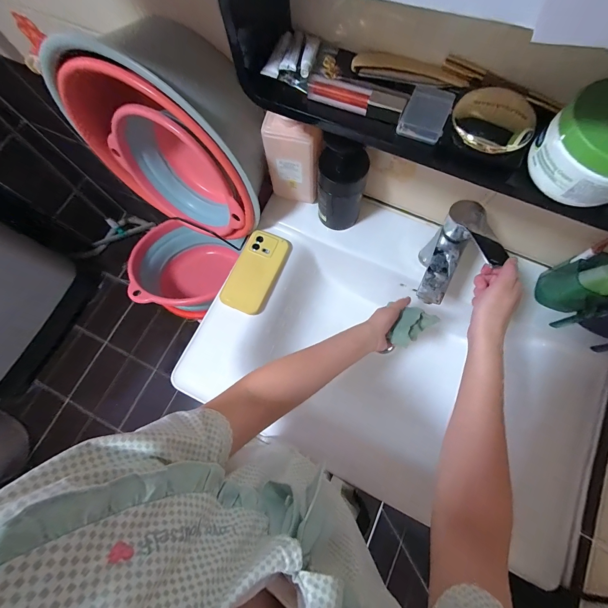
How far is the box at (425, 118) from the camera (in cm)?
31.1
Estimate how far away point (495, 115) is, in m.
0.28
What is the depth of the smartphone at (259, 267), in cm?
57.5
